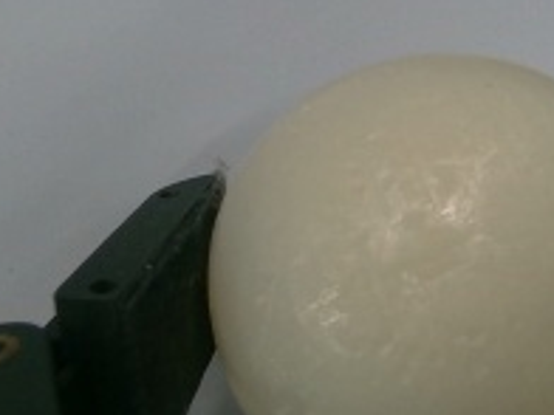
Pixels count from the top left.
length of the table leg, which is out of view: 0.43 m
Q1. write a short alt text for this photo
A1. a dark gripper finger beside a large, shiny cream ball on a pale surface.

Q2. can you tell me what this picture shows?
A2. it's a close-up of a smooth off-white ball with a dark green-black gripper finger at its left side, against a plain greyish background.

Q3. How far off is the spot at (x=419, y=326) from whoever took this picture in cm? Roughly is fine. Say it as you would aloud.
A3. seven centimetres

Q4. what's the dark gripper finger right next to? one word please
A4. ball

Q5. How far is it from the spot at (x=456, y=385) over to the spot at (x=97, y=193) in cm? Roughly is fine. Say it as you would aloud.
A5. eight centimetres

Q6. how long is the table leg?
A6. the table leg is 0.43 m long.

